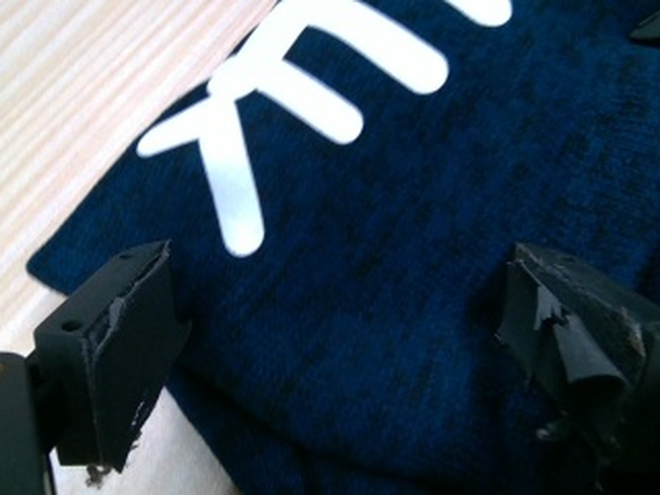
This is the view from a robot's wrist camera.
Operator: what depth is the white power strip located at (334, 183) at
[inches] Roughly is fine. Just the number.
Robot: Not in frame
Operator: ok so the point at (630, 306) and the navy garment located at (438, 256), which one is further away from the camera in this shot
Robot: navy garment located at (438, 256)
